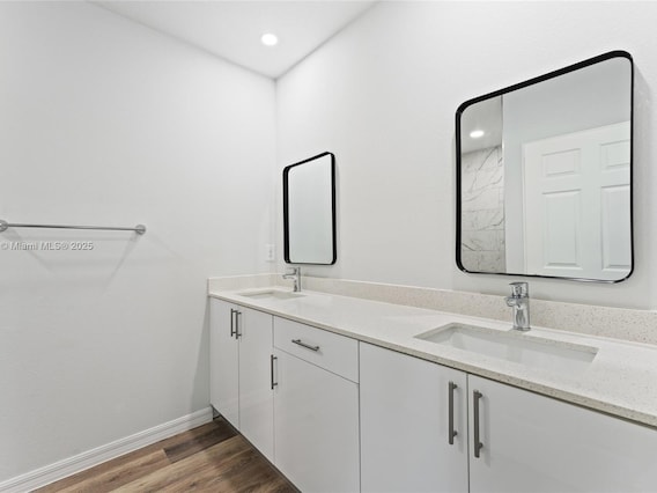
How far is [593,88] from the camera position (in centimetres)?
114

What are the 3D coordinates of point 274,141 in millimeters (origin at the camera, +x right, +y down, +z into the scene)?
(-431, -828, 2589)

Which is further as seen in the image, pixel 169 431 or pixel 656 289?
pixel 169 431

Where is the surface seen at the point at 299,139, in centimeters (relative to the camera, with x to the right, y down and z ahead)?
(-22, -77, 238)

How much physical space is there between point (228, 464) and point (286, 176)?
1.87 meters

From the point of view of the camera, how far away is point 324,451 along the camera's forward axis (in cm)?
130

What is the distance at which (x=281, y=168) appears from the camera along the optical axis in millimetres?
2553

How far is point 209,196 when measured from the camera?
2.21m

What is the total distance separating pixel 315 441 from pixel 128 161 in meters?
1.79

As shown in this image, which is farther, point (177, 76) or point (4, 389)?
point (177, 76)

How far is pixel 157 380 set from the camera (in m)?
1.96

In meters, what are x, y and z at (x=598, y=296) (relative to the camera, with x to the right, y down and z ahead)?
(0.90, 0.17, 1.15)

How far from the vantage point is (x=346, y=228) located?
2020mm

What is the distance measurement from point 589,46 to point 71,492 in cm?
286

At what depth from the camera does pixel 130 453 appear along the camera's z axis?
1.83m

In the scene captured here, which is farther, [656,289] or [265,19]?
[265,19]

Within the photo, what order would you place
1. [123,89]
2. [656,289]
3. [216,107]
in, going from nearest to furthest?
[656,289]
[123,89]
[216,107]

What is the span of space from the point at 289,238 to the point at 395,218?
3.17 feet

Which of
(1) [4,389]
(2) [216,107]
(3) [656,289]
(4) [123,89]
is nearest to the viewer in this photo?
(3) [656,289]

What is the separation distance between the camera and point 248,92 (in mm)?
2437

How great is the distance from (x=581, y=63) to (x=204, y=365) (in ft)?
7.94

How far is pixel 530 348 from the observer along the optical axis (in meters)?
1.16

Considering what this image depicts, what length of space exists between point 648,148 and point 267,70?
89.0 inches
